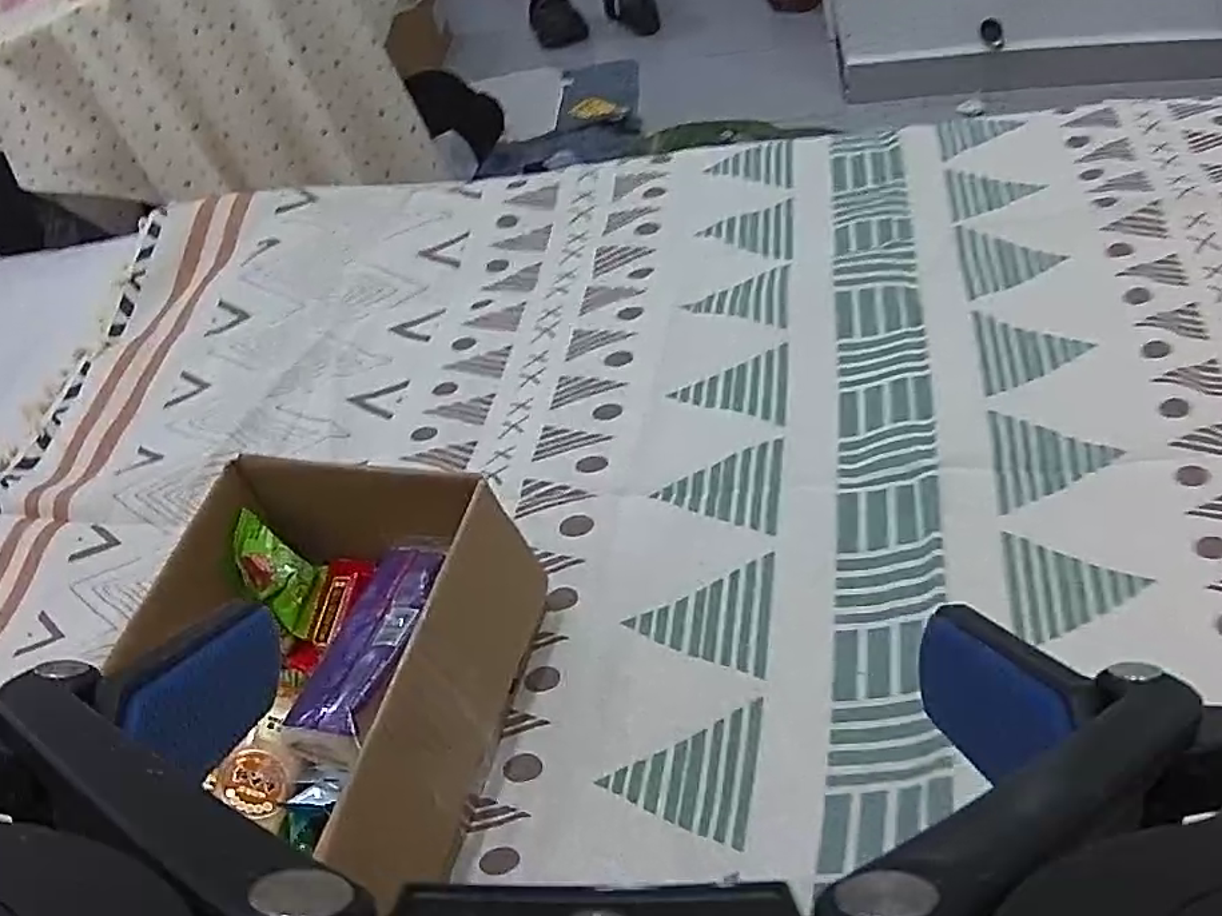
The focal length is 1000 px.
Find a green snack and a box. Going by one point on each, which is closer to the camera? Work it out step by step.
Green snack: pixel (261, 572), depth ≈ 47.5 cm
Box: pixel (394, 831), depth ≈ 34.5 cm
Compare the depths: 34.5 < 47.5
Closer: box
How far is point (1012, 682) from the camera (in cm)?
10.1
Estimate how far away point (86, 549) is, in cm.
63.4
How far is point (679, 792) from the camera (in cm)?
39.8
